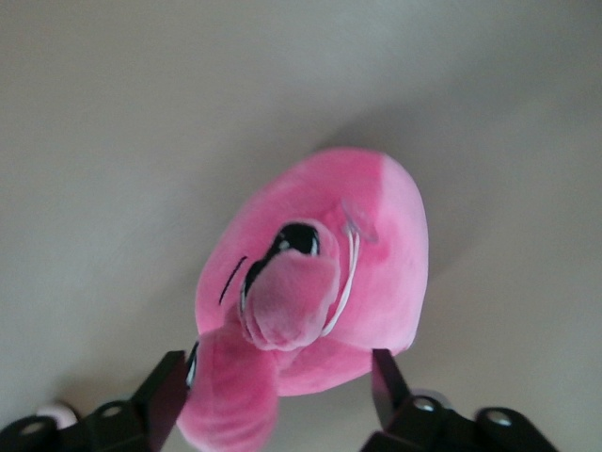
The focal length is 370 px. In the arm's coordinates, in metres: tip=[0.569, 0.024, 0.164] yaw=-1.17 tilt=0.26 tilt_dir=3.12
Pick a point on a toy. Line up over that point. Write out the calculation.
Toy: at (315, 282)
Going straight down, the gripper lands at: (280, 355)
Error right in the picture ≈ 0.015 m
Error up in the picture ≈ 0.036 m
Picture right, in the arm's axes = (cos(yaw), sin(yaw)) = (cos(-1.17), sin(-1.17)) = (0.390, -0.921)
Picture up, in the arm's axes = (-sin(yaw), cos(yaw)) = (0.921, 0.390)
Move = error right × picture right + error up × picture up = 0.015 × (0.390, -0.921) + 0.036 × (0.921, 0.390) = (0.039, 0.000) m
Target = tip + move = (0.569, 0.024) + (0.039, 0.000) = (0.608, 0.024) m
Distance to move = √(0.039² + 0.000²) = 0.039 m
Lined up before moving (within 0.02 m)? 0.039 ≥ 0.02, so no
